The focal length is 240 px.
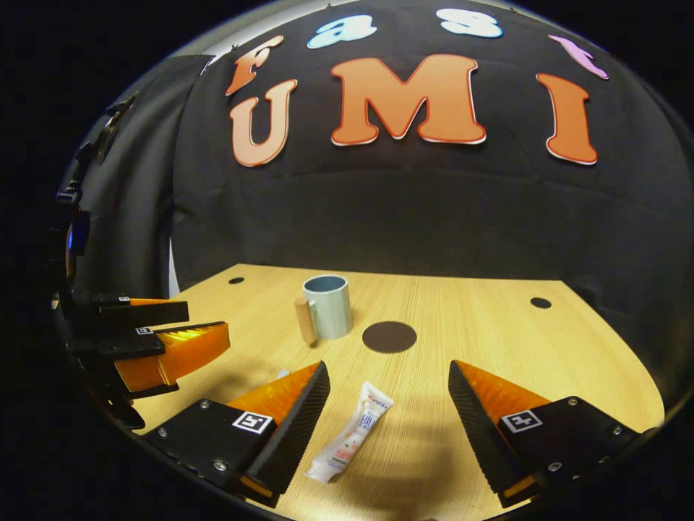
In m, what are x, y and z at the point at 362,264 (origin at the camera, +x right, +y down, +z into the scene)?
(0.041, 0.012, 0.615)

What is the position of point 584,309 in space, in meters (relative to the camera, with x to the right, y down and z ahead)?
(0.483, 0.113, 0.279)

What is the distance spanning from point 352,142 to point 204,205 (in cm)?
60.4

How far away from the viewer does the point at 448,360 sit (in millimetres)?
268

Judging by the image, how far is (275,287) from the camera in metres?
0.580

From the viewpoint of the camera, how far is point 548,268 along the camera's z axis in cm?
41.2

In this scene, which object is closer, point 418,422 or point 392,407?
point 418,422

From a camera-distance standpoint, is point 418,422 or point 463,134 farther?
point 463,134

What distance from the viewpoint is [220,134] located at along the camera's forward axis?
0.625m

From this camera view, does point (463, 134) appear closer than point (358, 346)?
No

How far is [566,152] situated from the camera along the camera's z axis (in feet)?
0.899

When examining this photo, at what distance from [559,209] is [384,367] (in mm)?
515

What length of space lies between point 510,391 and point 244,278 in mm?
715

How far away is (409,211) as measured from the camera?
0.504 metres

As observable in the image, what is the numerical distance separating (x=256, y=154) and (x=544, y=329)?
0.848 metres

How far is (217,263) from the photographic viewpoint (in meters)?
0.810

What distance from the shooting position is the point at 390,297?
474mm

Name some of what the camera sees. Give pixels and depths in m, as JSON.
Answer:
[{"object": "desk", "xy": [536, 362], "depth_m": 0.212}, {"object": "coaster", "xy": [390, 337], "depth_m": 0.340}, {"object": "cup", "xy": [327, 306], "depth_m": 0.332}]
